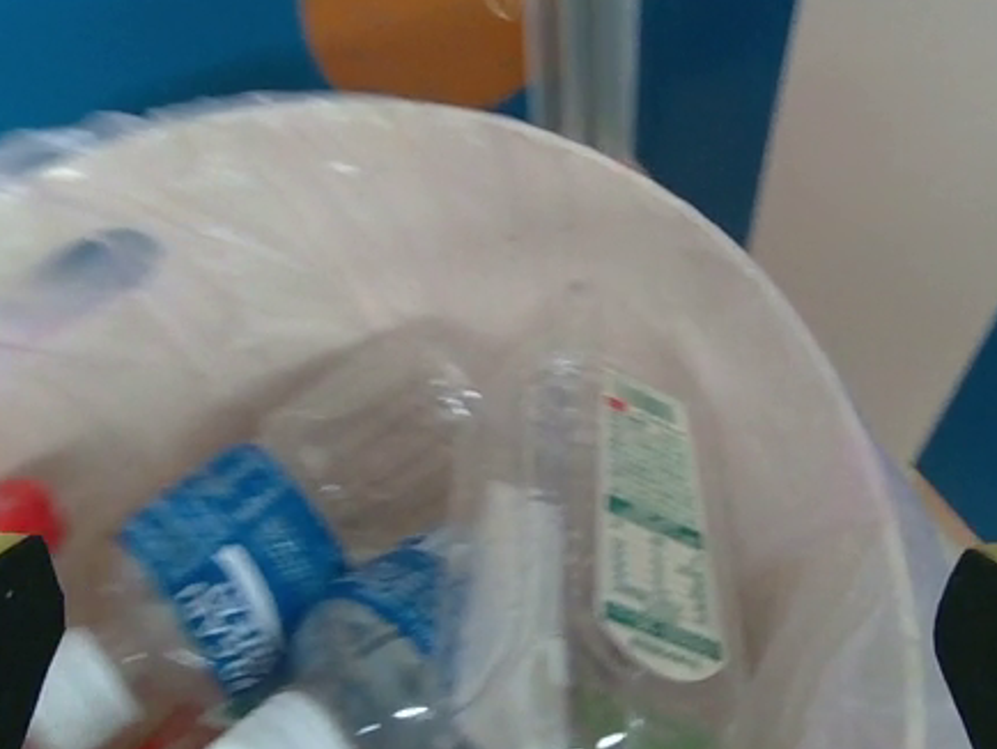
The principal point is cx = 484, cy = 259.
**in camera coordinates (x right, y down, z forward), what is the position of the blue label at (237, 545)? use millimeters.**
(-67, 78, 245)

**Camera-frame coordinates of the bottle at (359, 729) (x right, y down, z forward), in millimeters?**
(-29, 110, 211)

